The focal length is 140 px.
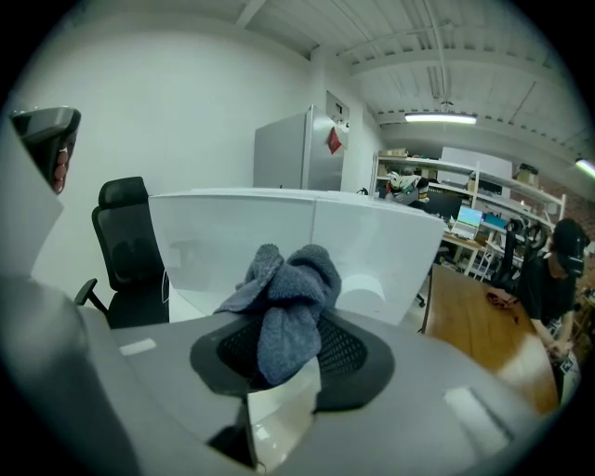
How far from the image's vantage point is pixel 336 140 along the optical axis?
2.720 ft

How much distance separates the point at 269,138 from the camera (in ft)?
2.872

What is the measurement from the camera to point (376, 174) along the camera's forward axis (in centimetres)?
261.5

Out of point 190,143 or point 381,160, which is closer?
point 190,143

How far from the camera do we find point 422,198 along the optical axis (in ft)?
3.177

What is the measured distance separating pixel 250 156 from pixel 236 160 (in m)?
0.133

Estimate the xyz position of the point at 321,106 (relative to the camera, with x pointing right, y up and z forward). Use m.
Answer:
(0.255, 1.366, 1.150)

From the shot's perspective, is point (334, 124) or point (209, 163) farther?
point (209, 163)

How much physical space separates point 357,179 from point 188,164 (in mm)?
2114

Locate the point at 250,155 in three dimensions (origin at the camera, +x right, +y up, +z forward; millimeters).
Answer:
(-406, 705, 1096)

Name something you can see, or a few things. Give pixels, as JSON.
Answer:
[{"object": "cloth", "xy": [289, 297]}]

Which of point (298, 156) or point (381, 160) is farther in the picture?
point (381, 160)

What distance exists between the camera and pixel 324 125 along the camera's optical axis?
0.741m

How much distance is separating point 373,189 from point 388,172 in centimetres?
50.1

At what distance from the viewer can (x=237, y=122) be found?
3.005ft

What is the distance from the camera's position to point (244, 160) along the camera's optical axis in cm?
107.7

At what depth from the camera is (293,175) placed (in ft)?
2.710

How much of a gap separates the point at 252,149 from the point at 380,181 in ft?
9.367
